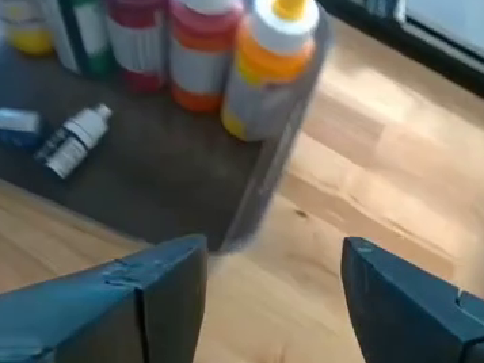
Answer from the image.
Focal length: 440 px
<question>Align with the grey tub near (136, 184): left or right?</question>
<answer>Confirmed: left.</answer>
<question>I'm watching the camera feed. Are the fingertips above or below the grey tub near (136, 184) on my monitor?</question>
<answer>In the 2D image, the fingertips are below the grey tub near (136, 184).</answer>
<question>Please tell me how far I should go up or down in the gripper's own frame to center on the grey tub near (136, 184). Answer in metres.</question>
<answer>The gripper's vertical error to the grey tub near (136, 184), expressed in its own frame, is 0.036 meters down.</answer>
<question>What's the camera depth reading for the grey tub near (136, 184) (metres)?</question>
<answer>The grey tub near (136, 184) sits about 0.249 meters away.</answer>
